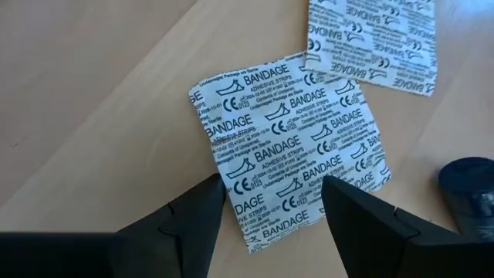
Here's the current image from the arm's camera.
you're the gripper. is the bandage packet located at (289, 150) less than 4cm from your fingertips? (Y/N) Y.
